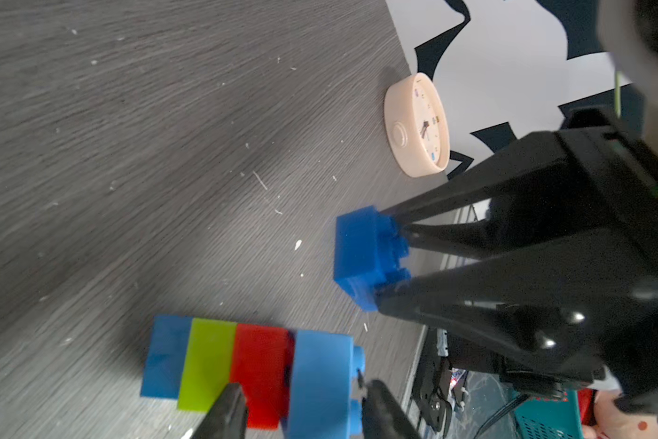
If this photo were rotated 180 degrees, which would then sit nearer the bottom edge, the cream clock or the blue end brick seen at (370, 247)?
The cream clock
Relative to the cream clock, which way, left or right in the camera view, is the gripper's sideways misalignment?
Left
Would it be wrong to say the gripper is to the right of the cream clock in the wrist camera image?
Yes
If a lamp at the camera lit two equally pale objects, which would get more light, the blue end brick seen at (370, 247) or the cream clock?
The blue end brick
